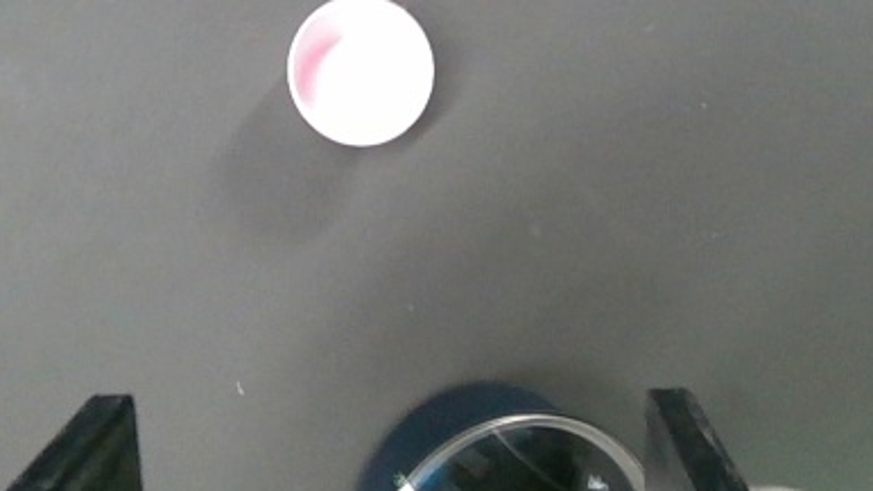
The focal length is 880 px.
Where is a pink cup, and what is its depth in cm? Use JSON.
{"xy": [360, 66], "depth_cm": 50.1}
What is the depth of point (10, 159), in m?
0.478
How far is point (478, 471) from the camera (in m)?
0.455
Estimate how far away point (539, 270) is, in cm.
56.2
